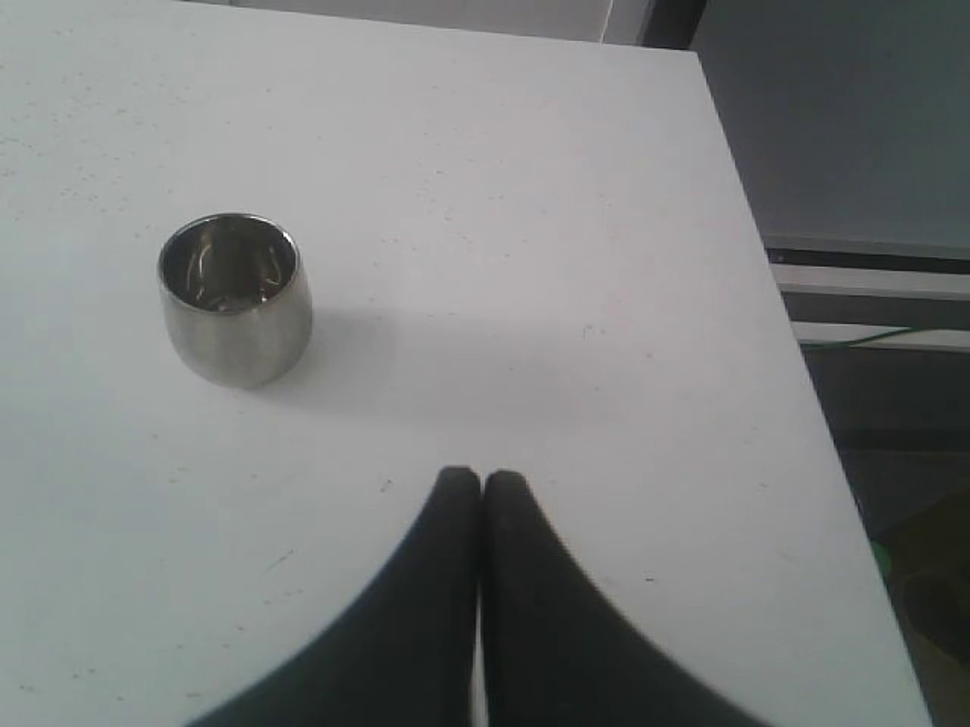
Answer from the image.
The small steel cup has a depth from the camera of 36 cm.
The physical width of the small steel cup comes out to 7 cm.
